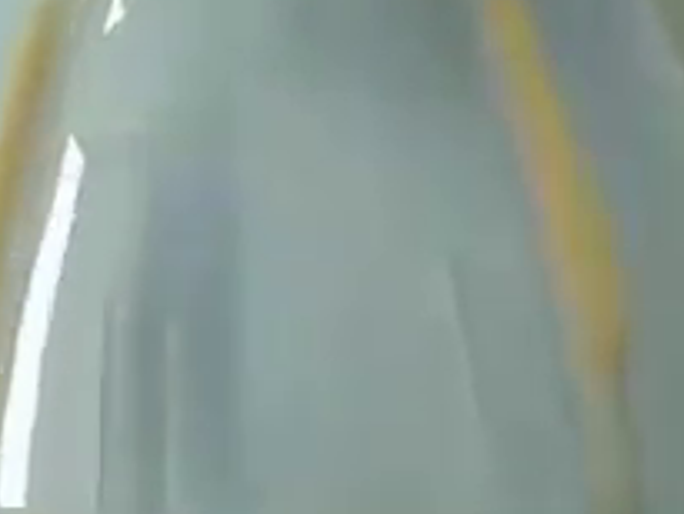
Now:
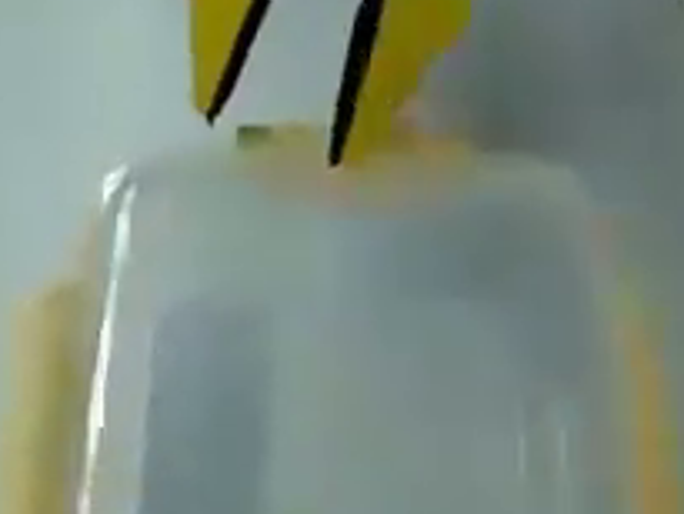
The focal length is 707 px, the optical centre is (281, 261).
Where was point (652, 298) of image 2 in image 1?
[592, 198]
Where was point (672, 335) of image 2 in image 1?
[615, 232]
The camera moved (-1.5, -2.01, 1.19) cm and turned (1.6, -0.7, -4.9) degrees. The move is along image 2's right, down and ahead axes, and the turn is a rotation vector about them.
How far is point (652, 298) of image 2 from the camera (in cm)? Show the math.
Match in image 1: (592, 198)
Lens distortion: too large to triangulate
Depth by eye ≈ 23.2 cm
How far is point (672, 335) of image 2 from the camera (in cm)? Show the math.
Match in image 1: (615, 232)
Lens distortion: too large to triangulate
Depth by eye ≈ 22.5 cm
